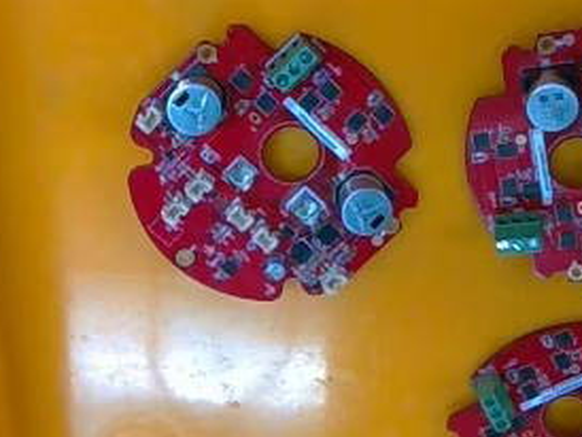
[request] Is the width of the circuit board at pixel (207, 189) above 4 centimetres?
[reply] Yes.
